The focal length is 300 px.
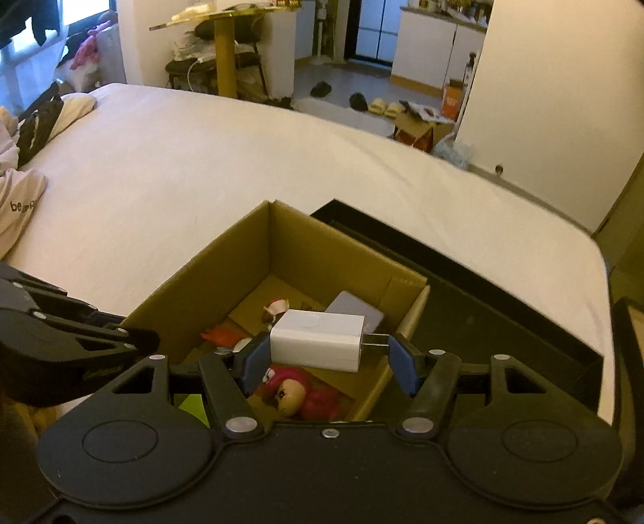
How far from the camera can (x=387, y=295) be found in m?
0.243

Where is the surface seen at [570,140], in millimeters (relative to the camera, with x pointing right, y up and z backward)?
(1102, 576, -961)

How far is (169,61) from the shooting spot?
4.095ft

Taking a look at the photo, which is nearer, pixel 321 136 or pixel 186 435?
pixel 186 435

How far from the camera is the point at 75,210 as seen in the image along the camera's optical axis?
381 mm

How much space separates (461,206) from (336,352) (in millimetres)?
396

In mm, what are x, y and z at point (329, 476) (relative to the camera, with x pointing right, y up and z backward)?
(0, -36, -43)

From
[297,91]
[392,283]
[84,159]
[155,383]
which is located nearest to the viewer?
[155,383]

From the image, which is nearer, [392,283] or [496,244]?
[392,283]

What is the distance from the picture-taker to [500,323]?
1.015 feet

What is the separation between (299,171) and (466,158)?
3.648 ft

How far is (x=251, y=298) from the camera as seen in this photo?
0.290m

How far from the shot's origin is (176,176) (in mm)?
442

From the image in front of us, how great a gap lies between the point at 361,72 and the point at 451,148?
1.747 m

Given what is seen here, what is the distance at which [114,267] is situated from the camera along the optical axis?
0.314 m

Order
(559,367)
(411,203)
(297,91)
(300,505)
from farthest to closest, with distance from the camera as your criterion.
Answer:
(297,91) > (411,203) > (559,367) > (300,505)

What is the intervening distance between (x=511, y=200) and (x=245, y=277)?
476mm

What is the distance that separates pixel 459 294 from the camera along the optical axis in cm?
33.3

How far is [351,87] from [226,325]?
91.38 inches

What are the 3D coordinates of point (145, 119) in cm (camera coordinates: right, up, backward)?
(-48.1, 38.0, -60.9)

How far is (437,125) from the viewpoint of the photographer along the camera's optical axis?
1286 mm

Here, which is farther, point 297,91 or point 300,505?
point 297,91

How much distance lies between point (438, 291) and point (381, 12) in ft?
10.445
